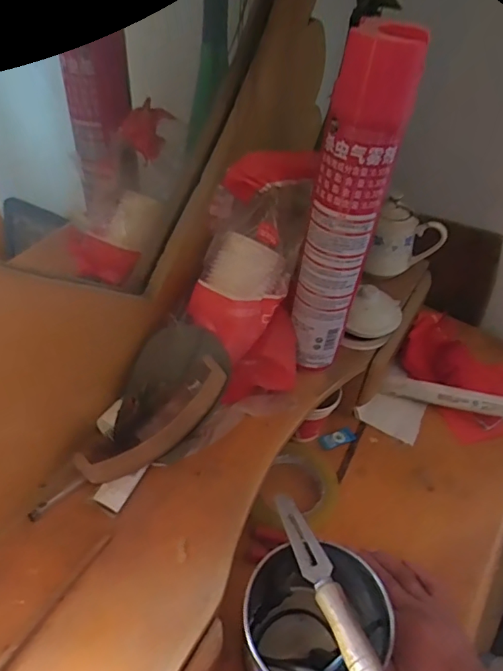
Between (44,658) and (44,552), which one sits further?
(44,552)

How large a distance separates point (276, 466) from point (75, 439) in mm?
253

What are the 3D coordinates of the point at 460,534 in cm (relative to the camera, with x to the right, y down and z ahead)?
(24.4, 23.1, 59.4)

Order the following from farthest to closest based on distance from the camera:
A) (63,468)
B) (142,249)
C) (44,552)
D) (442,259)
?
(442,259) → (142,249) → (63,468) → (44,552)

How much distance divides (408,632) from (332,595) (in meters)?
0.144

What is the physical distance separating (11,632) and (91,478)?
12.6cm

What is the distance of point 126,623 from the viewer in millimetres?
387

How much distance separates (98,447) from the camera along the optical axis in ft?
1.523

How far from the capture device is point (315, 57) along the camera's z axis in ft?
1.803

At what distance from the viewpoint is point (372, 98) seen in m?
0.390

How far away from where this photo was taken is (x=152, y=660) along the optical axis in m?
0.371

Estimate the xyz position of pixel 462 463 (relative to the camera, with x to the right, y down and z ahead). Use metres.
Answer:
(0.271, 0.164, 0.655)

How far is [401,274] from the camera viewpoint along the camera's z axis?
743 millimetres

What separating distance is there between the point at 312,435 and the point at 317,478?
0.063m

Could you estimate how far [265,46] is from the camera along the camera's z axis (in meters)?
0.502

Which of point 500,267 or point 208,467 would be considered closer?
point 208,467

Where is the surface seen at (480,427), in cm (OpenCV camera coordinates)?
(30.5, 12.3, 68.3)

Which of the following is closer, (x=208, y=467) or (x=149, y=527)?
(x=149, y=527)

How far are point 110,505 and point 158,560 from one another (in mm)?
65

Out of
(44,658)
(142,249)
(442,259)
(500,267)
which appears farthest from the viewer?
(442,259)

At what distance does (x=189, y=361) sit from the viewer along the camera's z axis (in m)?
0.500

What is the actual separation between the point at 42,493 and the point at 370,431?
40.7 centimetres

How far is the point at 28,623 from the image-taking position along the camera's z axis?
1.256ft
